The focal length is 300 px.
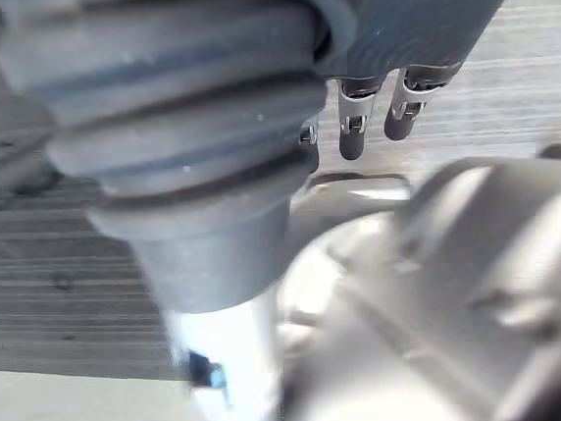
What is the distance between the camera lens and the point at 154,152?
4.4cm

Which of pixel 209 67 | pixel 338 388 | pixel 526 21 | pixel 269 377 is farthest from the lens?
pixel 526 21

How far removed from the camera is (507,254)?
0.350 ft

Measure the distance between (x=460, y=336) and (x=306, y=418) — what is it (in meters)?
0.084

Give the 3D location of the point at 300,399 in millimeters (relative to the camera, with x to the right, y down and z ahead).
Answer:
(10, 98, 153)

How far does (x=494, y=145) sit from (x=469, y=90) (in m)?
0.122

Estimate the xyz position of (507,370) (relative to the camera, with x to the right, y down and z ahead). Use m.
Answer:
(0.099, 0.070, 0.128)

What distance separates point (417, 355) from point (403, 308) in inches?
1.09

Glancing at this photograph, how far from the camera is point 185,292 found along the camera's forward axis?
65 mm

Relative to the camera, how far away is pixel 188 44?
0.043 meters

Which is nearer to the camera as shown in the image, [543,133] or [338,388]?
[338,388]

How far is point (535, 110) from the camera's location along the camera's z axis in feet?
1.780

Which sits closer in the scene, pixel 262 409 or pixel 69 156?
pixel 69 156

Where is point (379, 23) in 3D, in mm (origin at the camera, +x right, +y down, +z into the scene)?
(31, -59, 94)

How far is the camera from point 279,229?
67mm

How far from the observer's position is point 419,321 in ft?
0.537

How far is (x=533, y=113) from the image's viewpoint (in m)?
0.545

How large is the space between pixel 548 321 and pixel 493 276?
19mm

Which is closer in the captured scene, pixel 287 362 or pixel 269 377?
pixel 269 377

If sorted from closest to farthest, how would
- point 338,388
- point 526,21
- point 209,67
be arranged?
point 209,67 → point 338,388 → point 526,21

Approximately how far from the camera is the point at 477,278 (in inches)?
4.25

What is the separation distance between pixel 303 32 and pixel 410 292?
0.539 feet

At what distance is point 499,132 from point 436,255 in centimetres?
52.9
